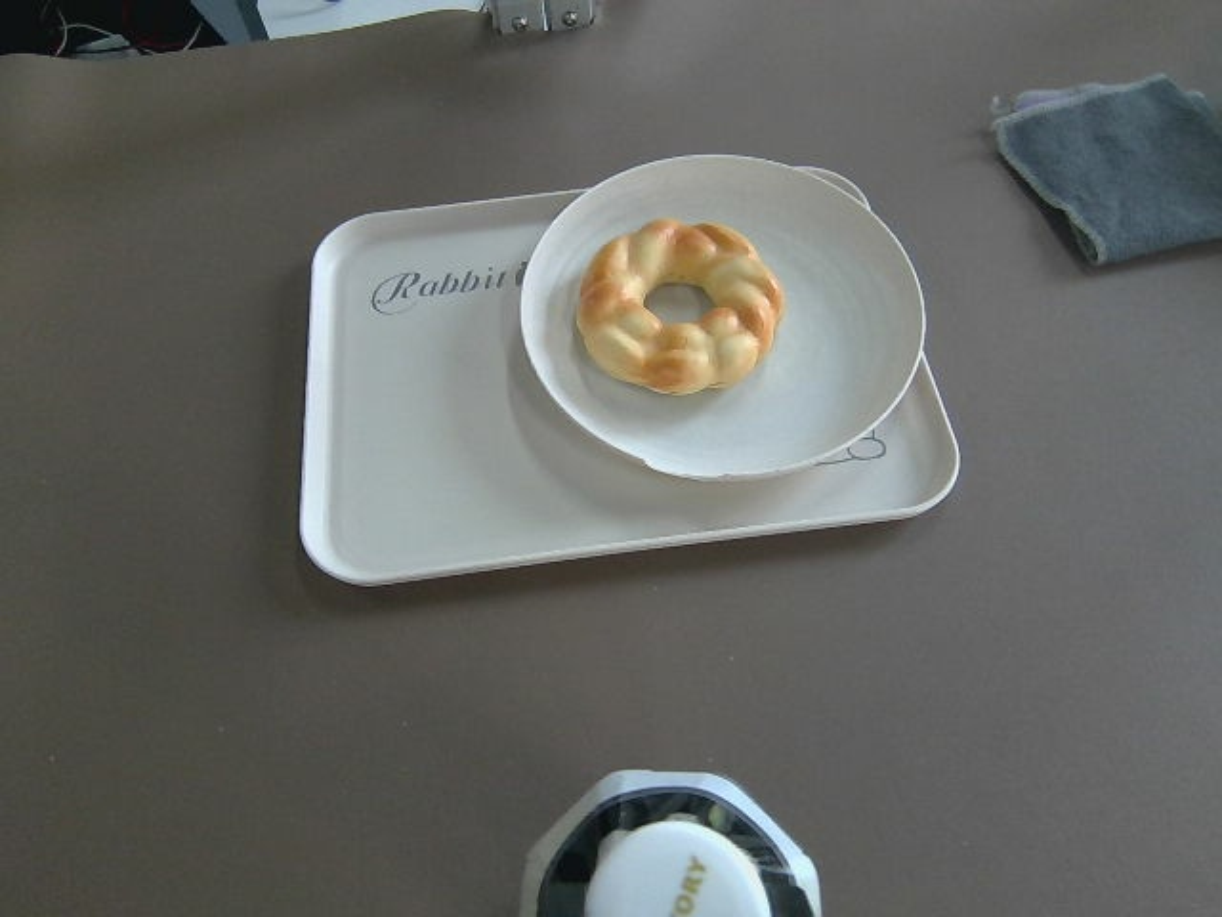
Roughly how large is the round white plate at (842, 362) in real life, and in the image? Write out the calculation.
Real span ≈ 20.0 cm
Edge pixels: (522, 317), (923, 317)
Apparent span = 923 - 522 = 401 px
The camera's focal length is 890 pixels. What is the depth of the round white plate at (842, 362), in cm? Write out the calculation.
Distance = focal length * real span / apparent span = 890 * 20.0 / 401 = 44.4 cm
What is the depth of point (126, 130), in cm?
55.4
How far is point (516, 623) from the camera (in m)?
0.394
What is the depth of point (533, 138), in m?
0.542
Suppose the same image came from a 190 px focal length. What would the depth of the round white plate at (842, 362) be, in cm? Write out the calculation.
Distance = focal length * real span / apparent span = 190 * 20.0 / 401 = 9.5 cm
